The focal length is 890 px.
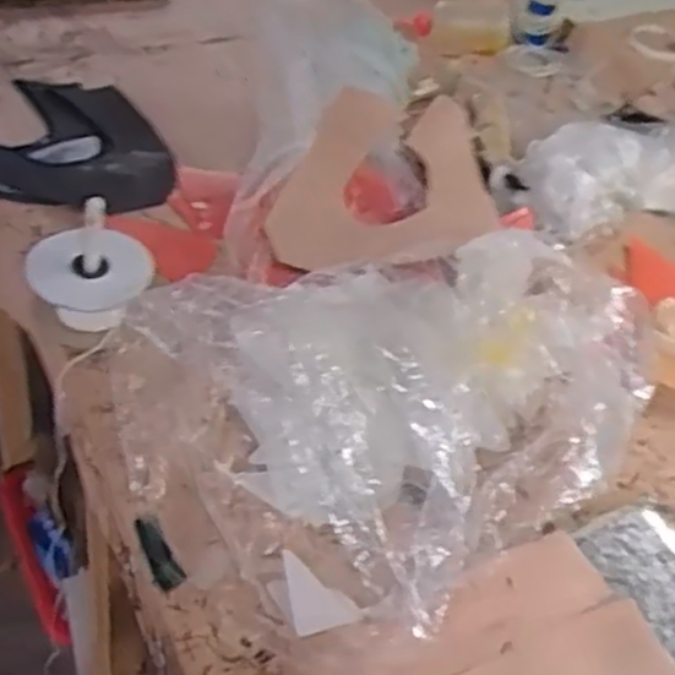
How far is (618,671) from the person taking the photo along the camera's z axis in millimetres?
536

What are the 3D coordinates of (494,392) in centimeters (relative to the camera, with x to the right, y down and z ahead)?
(11.4, 4.0, 64.9)

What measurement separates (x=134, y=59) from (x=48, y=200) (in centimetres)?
28.3

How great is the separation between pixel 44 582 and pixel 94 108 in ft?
1.911

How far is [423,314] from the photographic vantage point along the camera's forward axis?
27.41 inches

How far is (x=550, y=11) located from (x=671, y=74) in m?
0.171

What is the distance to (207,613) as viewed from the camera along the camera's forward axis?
550 millimetres

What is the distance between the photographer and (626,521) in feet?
2.040

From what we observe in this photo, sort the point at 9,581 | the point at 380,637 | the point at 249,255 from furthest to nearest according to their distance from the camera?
the point at 9,581
the point at 249,255
the point at 380,637

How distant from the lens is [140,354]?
0.621 meters

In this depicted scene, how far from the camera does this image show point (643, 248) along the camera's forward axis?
2.871 ft

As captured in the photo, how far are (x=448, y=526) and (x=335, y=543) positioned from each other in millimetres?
106

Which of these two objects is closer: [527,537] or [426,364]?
[527,537]

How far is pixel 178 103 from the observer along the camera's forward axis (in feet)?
3.079

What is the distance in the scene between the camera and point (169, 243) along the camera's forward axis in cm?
79.3

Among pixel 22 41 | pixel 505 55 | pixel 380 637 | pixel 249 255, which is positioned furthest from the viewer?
pixel 505 55

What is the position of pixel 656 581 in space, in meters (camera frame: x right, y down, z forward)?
(0.210, 0.161, 0.592)

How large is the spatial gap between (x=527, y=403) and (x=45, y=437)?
2.242ft

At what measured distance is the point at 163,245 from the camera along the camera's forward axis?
2.601 ft

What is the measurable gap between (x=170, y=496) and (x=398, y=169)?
1.309 ft

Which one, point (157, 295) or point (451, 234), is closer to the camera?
point (157, 295)

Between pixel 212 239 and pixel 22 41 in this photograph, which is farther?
pixel 22 41

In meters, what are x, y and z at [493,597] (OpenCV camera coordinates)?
(0.097, 0.162, 0.560)
